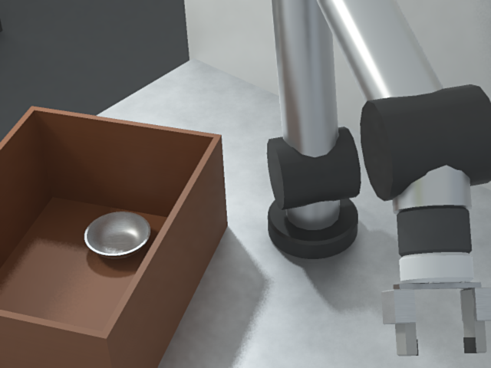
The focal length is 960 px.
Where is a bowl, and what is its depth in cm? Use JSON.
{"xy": [117, 234], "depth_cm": 145.2}
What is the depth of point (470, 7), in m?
1.364
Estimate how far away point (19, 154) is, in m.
1.411
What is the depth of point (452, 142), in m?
0.932
